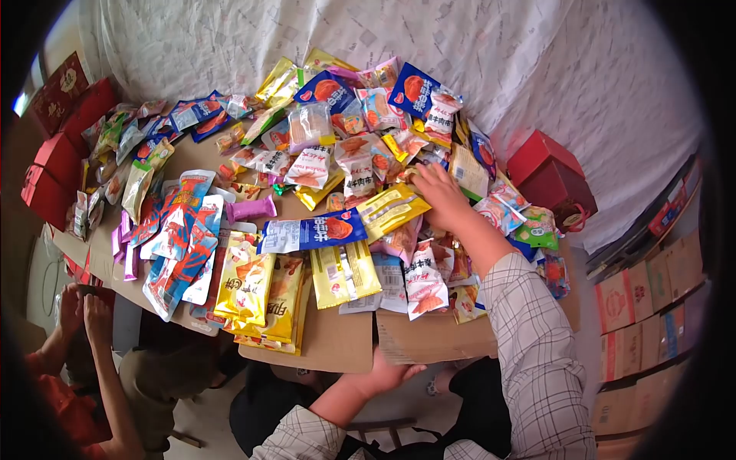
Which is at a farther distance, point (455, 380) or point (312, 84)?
point (455, 380)

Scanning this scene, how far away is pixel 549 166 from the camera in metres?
0.506

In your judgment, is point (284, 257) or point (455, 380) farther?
point (455, 380)

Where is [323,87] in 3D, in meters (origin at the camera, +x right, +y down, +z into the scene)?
(-0.076, -0.297, 0.462)

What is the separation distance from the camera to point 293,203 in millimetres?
467

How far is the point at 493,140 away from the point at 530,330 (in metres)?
0.628

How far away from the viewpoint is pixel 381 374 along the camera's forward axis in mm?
320

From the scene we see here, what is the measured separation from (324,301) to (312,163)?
252 mm

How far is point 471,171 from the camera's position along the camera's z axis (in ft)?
1.652

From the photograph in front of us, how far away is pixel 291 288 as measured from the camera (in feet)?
1.170

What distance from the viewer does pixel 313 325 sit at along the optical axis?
361 mm

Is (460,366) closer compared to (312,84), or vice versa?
(312,84)

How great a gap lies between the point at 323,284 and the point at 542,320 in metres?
0.326

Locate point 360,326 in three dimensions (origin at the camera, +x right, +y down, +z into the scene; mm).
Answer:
(5, 180, 374)

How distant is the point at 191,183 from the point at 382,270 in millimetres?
417

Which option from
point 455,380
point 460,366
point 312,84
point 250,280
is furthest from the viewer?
point 460,366

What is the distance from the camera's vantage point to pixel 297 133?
0.436 meters

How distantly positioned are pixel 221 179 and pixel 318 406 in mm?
468

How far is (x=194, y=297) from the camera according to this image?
0.319 meters

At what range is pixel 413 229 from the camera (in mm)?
422

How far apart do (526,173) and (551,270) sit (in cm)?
31.8

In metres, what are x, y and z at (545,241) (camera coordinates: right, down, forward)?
(0.455, 0.051, 0.438)

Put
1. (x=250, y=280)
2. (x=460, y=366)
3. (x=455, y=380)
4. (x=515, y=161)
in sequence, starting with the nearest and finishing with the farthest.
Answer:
(x=250, y=280), (x=455, y=380), (x=515, y=161), (x=460, y=366)
